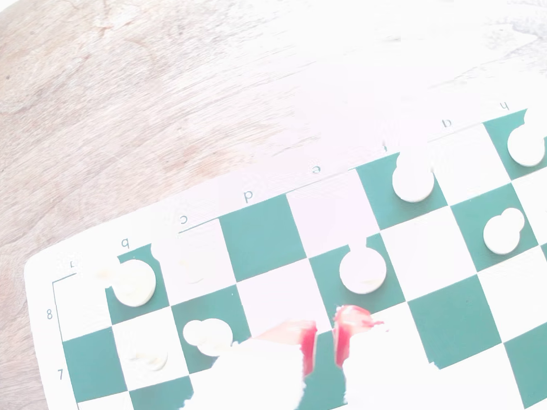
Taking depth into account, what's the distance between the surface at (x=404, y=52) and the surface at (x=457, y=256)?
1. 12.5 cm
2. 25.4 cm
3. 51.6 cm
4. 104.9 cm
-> 1
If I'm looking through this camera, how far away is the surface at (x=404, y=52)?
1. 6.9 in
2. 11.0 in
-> 2
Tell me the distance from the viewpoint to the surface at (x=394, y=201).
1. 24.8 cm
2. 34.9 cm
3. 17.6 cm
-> 1
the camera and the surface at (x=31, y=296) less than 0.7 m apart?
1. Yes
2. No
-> 1
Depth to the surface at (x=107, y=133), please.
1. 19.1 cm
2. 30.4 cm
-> 2
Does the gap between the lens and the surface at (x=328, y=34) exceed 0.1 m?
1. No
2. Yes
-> 2
